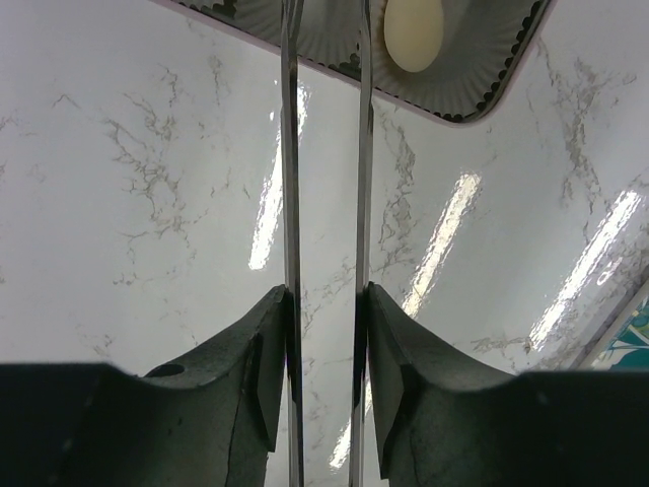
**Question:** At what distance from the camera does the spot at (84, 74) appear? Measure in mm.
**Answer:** 223 millimetres

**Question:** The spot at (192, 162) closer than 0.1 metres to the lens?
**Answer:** No

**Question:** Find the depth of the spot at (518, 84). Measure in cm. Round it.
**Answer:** 21 centimetres

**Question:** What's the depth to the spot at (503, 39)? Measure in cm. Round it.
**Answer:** 17 centimetres

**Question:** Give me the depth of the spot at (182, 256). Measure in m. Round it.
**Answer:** 0.27 metres

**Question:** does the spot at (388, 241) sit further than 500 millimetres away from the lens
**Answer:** No

